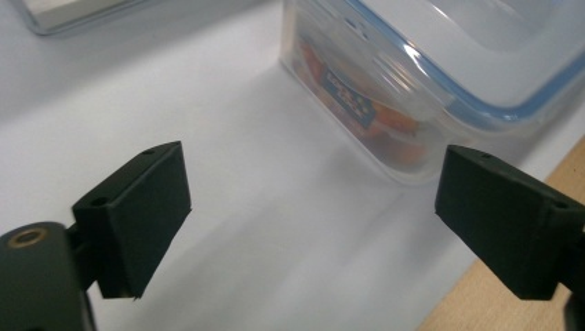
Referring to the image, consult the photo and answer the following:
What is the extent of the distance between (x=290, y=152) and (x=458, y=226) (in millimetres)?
87

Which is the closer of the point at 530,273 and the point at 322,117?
the point at 530,273

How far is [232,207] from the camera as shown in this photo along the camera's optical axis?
14.0cm

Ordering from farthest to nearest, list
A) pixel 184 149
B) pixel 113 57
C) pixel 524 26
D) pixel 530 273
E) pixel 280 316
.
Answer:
pixel 524 26
pixel 113 57
pixel 184 149
pixel 280 316
pixel 530 273

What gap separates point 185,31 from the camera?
0.18 metres

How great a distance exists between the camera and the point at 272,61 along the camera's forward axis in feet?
0.60

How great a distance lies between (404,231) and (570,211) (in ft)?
0.28

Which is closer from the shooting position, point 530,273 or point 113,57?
point 530,273

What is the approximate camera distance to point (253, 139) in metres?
0.16

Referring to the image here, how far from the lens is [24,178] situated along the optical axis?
135 millimetres

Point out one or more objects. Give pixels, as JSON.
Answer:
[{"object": "container", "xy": [442, 75]}]

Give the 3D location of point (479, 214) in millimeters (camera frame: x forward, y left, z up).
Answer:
(84, -53, -14)

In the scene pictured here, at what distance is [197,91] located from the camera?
16.6 cm

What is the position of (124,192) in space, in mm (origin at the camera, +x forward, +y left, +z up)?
(71, 40, -6)

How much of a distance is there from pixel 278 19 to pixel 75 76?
4.90 inches

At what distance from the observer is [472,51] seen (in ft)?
0.69

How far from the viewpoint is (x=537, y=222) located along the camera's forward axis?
0.07m

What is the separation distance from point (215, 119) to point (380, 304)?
0.393 ft
